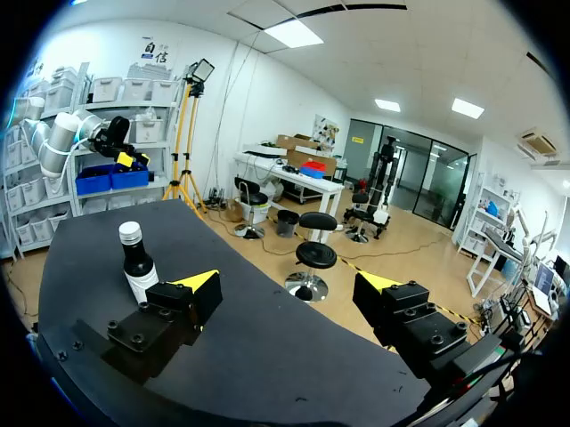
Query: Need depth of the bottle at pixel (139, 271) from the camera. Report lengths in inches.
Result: The camera is 9.1in from the bottle at pixel (139, 271).
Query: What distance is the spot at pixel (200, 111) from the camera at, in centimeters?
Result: It's 203.1cm away.
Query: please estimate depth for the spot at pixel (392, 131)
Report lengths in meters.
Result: 4.591m, roughly.
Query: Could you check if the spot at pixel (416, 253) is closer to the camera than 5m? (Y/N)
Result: Y
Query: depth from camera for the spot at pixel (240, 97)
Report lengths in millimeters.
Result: Around 2371mm.
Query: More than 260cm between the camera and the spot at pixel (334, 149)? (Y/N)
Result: Y
